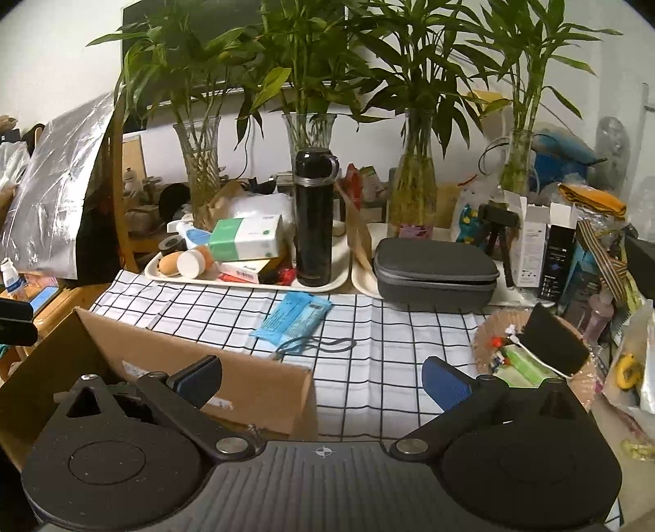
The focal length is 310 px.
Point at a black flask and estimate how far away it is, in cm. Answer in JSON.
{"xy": [317, 167], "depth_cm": 44.4}
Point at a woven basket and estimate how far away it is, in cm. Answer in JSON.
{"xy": [492, 325], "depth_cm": 43.6}
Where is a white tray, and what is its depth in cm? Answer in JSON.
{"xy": [330, 285], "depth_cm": 55.6}
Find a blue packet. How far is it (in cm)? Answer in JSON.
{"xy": [299, 313], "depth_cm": 48.7}
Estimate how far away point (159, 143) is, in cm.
114.2
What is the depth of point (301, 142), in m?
0.552
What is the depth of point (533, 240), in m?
0.476
